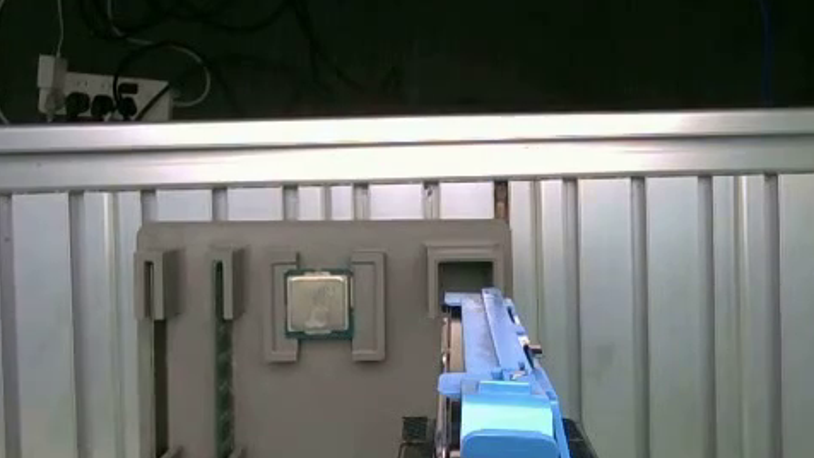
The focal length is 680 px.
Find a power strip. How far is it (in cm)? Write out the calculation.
Location: (70, 94)
Opposite edges: (37, 84), (169, 113)
Size in the image = √((169 − 37)² + (113 − 84)²) = 135 px
Physical size ≈ 22.4 cm
Distance from the camera = focal length × physical size ÷ size in the image = 680 × 22.4 ÷ 135 = 112.8 cm
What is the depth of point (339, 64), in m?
1.208
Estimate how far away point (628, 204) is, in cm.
39.3
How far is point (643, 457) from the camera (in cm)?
39.5
